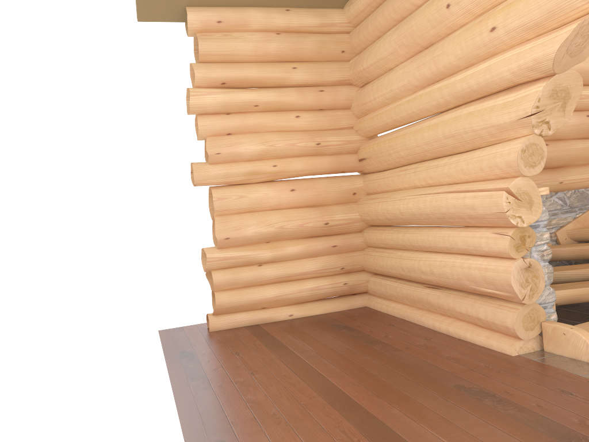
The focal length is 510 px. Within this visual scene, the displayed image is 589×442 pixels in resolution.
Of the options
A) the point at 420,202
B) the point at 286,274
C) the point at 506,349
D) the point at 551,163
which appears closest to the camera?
the point at 506,349

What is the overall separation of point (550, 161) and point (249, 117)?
3.91m

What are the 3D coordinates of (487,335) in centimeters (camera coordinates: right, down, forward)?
(191, 114, 505)

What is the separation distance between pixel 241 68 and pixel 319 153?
63.3 inches

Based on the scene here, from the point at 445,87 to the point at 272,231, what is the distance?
3.00 meters

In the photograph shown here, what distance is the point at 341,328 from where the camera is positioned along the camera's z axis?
638 cm

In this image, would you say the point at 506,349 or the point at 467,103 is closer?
the point at 506,349

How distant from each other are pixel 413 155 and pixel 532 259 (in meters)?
2.05

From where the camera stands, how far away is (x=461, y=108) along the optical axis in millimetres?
5285

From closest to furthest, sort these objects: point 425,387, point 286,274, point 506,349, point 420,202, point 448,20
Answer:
point 425,387 → point 506,349 → point 448,20 → point 420,202 → point 286,274

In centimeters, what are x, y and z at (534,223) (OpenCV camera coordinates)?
(225, 2, 479)

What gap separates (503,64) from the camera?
4478mm

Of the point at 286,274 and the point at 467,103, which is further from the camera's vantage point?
the point at 286,274

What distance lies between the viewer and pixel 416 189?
621 centimetres

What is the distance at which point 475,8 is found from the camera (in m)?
4.84

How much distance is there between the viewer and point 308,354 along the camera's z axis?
5375mm

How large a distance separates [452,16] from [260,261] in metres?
3.88

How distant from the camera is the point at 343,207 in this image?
7494 millimetres

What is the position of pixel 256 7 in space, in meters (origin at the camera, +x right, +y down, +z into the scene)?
(-0.53, -2.96, 7.08)

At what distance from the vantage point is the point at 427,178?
5962 millimetres

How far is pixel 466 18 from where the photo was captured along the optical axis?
5015mm

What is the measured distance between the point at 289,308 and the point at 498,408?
396 centimetres
